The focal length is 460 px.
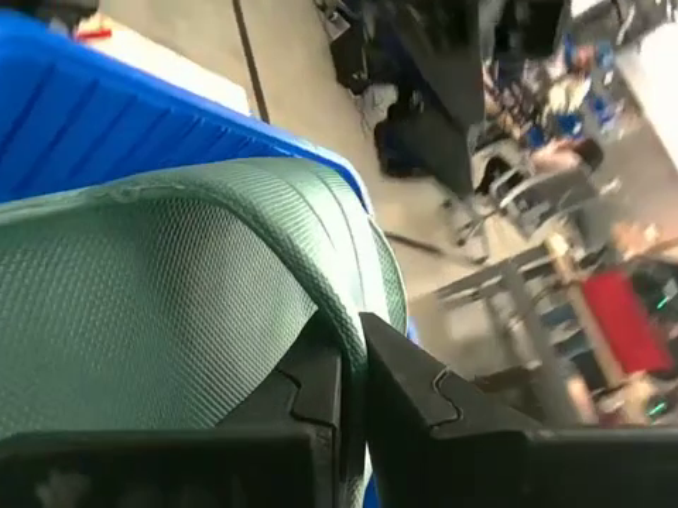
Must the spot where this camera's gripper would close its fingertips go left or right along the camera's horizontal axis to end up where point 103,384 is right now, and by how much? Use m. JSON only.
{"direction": "left", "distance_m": 0.070}

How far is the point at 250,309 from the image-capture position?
0.14 meters

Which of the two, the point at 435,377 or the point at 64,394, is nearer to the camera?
the point at 435,377

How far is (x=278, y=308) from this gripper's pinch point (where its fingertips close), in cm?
4.4

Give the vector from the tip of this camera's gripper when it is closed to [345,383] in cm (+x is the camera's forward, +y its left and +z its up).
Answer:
(-2.5, 0.4, -0.6)

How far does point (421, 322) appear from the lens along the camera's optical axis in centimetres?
292.2

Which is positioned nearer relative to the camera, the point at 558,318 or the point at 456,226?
the point at 558,318

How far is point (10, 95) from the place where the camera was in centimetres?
32.2

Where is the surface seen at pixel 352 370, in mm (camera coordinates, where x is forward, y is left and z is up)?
(85, -2, -22)

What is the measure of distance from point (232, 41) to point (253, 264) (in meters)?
2.77

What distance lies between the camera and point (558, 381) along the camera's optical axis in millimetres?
2683

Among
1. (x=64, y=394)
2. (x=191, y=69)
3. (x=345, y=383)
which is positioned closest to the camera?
(x=345, y=383)

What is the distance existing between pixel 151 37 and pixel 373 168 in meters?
1.72

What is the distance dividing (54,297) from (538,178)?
389.5 centimetres

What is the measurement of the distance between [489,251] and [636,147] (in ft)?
4.64

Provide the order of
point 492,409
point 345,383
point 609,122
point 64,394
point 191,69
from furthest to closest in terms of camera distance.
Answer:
point 609,122 → point 191,69 → point 64,394 → point 345,383 → point 492,409

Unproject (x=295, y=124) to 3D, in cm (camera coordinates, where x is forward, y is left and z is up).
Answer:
(271.6, 25.9, 76.9)

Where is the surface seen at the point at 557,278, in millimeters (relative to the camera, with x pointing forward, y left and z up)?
(3010, -1394, -158)

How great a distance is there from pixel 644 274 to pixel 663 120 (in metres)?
1.83

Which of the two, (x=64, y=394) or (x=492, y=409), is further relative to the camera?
(x=64, y=394)

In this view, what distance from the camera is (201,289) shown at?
0.13 metres

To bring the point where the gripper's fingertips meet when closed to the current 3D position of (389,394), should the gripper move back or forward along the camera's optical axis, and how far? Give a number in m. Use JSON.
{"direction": "back", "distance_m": 0.037}

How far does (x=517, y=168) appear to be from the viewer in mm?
3653

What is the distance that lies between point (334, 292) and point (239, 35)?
2.92m

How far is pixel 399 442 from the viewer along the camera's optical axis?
6.9cm

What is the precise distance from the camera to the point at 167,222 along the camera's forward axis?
12.6 centimetres

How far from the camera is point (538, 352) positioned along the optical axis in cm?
283.1
